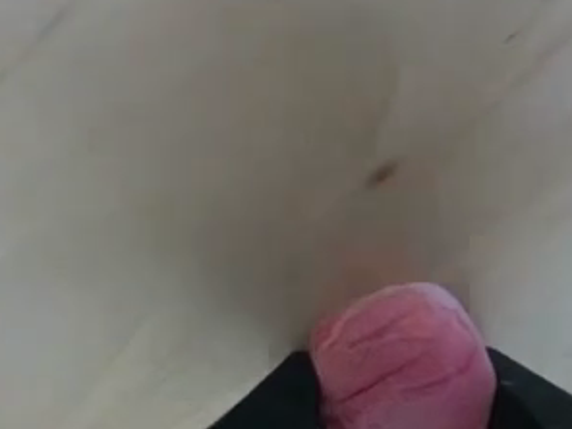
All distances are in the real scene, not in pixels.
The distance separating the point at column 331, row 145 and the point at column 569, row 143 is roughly 3.7 centimetres.
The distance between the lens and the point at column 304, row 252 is 10.2 centimetres.
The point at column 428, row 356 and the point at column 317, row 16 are 5.1 centimetres apart.
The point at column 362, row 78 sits 9.1 centimetres from the camera.
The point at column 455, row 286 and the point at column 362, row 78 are 3.9 centimetres apart.
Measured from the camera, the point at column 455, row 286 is 10.5 centimetres away.
